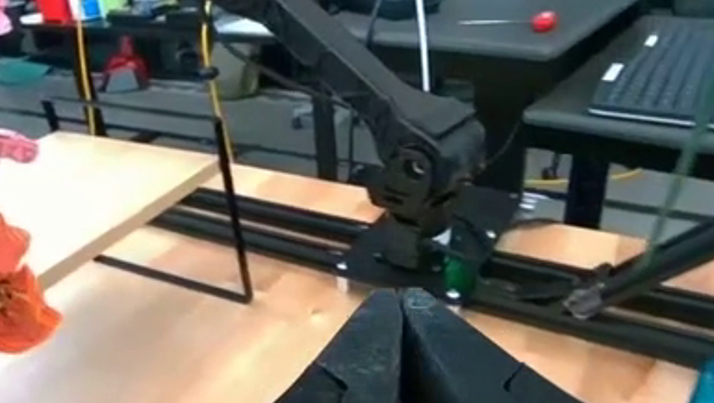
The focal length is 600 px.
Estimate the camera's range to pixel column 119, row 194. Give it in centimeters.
Close to 43.0 centimeters.
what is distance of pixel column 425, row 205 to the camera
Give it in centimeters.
I'd estimate 50.5 centimeters.
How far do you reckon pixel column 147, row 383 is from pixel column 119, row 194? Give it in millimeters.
Just about 153 millimeters.
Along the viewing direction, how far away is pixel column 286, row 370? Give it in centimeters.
Approximately 47.2 centimeters.
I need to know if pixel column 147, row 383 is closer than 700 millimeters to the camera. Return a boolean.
True
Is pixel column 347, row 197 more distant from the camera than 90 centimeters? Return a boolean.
False
